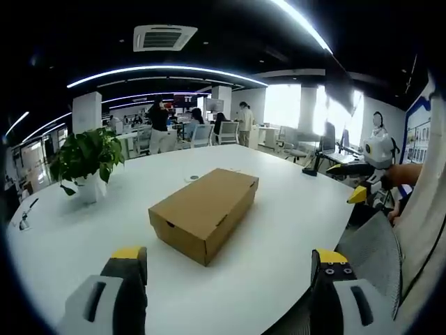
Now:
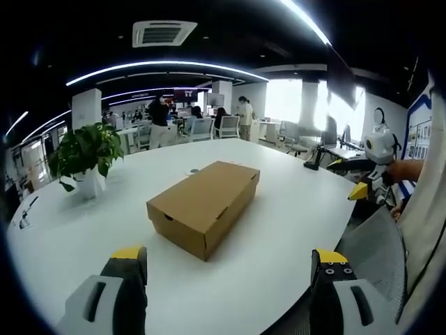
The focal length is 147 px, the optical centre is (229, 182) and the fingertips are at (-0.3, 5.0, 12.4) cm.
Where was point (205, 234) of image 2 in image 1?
[206, 241]
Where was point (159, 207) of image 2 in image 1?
[161, 214]
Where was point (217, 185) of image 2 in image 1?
[217, 192]
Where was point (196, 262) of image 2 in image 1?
[196, 267]
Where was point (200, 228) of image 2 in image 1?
[201, 235]
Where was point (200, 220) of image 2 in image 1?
[201, 227]
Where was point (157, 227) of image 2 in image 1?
[158, 233]
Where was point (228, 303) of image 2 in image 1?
[228, 305]
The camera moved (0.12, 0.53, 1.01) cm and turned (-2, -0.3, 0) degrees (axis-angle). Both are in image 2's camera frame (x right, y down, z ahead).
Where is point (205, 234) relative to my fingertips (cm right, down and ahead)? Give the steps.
Match in image 1: (206, 241)
Lens distortion: small
Without the rotation = (206, 241) rotated by (2, 0.3, 0) degrees = (207, 235)
Parallax in x = 207 - 205 = 2 px, too small to triangulate
Estimated depth ≈ 22.3 cm
Right of the camera ≈ -3.8 cm
Down from the camera ≈ 8.4 cm
From the fingertips = (right, down, depth) - fingertips = (-3.8, 8.4, 22.3) - (-0.3, 5.0, 12.4) = (-3.5, 3.4, 9.9) cm
Between the fingers? no
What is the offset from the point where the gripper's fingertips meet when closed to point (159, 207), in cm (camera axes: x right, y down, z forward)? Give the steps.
Match in image 1: (161, 214)
Lens distortion: small
Without the rotation = (161, 214) rotated by (2, 0.3, 0) degrees = (162, 209)
Parallax in x = 162 - 159 = 3 px, too small to triangulate
Estimated depth ≈ 26.5 cm
Right of the camera ≈ -13.8 cm
Down from the camera ≈ 5.1 cm
From the fingertips = (right, down, depth) - fingertips = (-13.8, 5.1, 26.5) - (-0.3, 5.0, 12.4) = (-13.5, 0.1, 14.1) cm
Between the fingers? no
